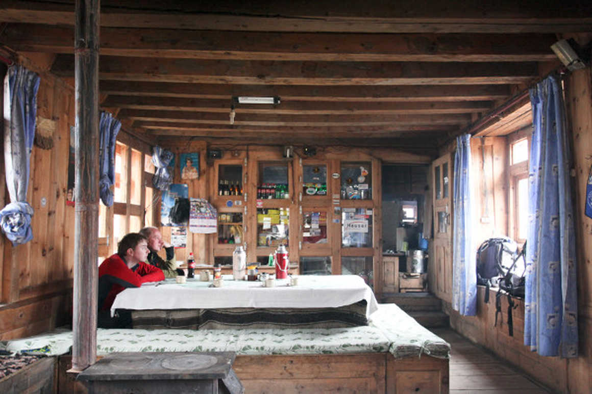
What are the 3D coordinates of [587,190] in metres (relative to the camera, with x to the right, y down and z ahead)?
(2.38, -0.05, 3.77)

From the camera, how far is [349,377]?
3689mm

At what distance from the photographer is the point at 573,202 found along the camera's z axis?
3998mm

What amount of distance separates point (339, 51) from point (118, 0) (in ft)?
5.74

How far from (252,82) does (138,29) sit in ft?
4.11

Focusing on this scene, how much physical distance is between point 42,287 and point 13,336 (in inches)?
19.1

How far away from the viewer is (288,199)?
25.0ft

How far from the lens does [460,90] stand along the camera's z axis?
5160 millimetres

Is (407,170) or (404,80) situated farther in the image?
(407,170)

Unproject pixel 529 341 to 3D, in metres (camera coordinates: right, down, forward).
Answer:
(2.17, 1.34, 4.28)

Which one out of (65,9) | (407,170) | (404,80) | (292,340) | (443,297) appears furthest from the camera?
(407,170)

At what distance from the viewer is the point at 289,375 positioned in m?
3.67

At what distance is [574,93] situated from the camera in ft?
13.1

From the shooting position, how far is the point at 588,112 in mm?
3801

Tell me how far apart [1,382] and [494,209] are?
19.5ft

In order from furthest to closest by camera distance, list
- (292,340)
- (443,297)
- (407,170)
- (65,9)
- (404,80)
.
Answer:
(407,170)
(443,297)
(404,80)
(292,340)
(65,9)

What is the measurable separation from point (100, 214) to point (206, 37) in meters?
2.75

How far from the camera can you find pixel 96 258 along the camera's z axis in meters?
2.76

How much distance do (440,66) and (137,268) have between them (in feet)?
11.9

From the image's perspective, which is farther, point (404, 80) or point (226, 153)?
point (226, 153)

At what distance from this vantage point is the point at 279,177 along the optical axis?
25.5 ft

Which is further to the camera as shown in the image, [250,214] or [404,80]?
[250,214]

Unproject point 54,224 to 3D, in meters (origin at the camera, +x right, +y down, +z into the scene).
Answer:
(-2.26, 0.25, 4.32)
